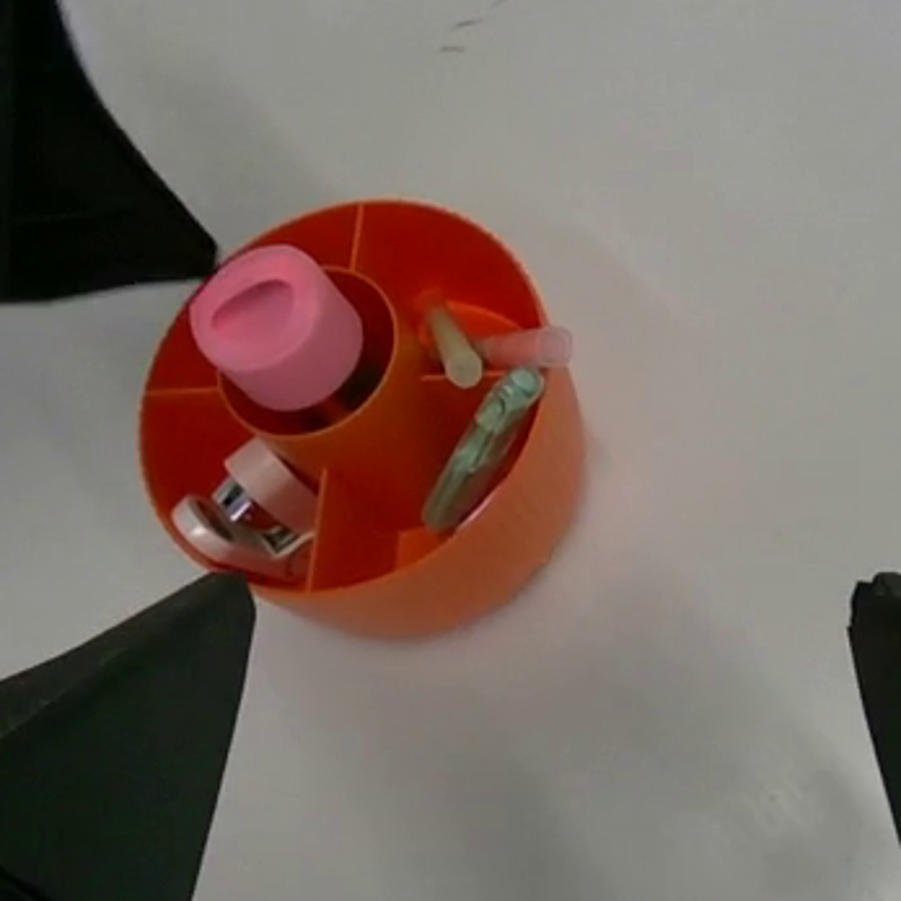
| end effector to the organiser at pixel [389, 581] axial | 3.8 in |
| lateral move to align with the organiser | 2.0 in to the left |
